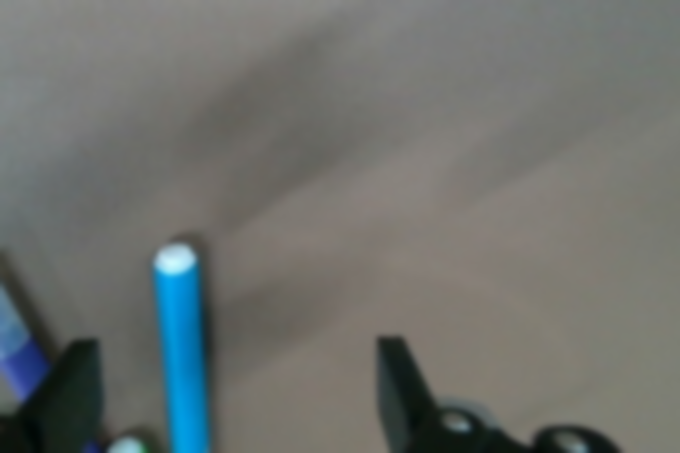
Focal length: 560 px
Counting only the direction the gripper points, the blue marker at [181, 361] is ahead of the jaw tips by 1.9 in.
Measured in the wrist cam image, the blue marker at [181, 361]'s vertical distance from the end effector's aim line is 1.1 in down.
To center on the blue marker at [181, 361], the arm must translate left.
